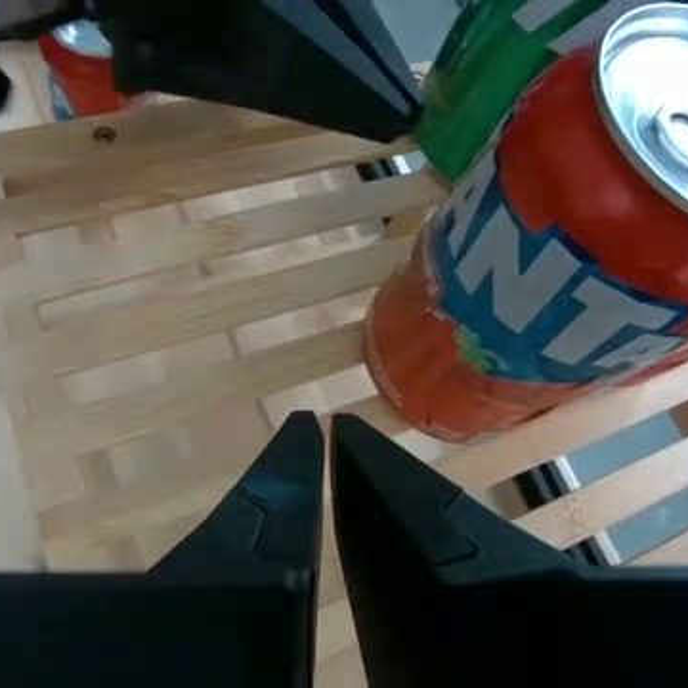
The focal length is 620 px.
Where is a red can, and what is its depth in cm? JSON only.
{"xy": [658, 192], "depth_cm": 10.4}
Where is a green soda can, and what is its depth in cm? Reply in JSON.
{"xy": [509, 37], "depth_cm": 19.1}
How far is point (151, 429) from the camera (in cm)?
19.2
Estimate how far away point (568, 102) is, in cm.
11.4
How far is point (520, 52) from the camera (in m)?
0.192
